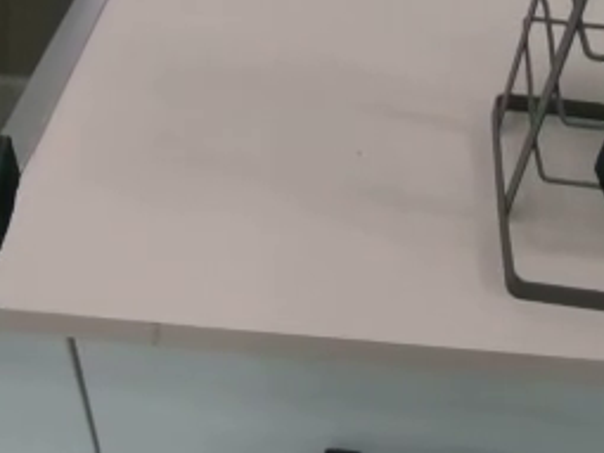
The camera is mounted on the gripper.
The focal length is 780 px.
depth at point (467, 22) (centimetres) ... 51.5
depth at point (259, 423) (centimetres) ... 38.6
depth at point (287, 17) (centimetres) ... 50.6
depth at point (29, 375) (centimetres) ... 36.2
